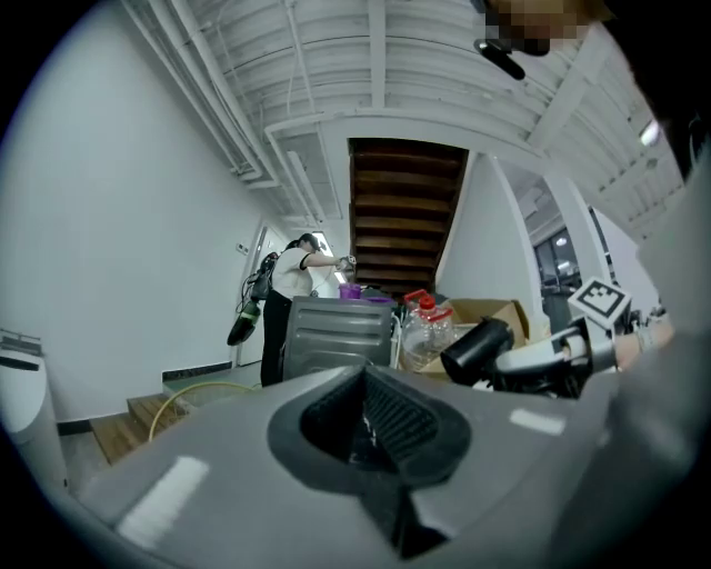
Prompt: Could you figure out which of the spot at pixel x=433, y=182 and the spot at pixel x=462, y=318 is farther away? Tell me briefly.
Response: Farther: the spot at pixel x=433, y=182

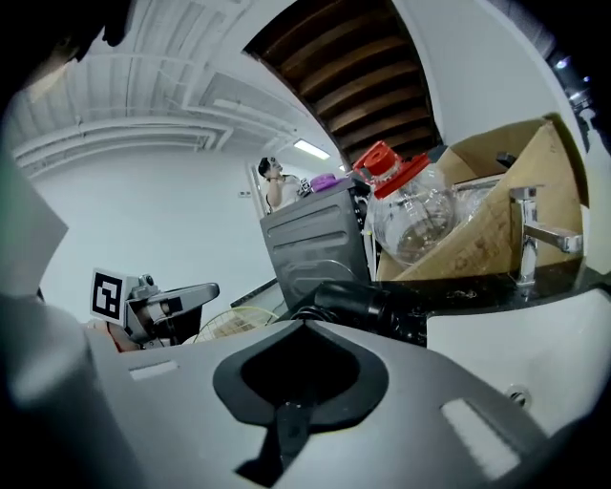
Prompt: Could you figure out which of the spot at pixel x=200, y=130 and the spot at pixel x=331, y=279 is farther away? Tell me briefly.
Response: Farther: the spot at pixel x=200, y=130

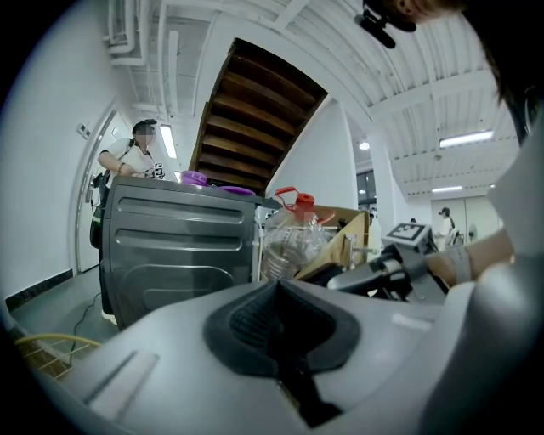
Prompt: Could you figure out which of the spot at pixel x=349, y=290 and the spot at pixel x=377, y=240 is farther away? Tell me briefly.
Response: Farther: the spot at pixel x=377, y=240

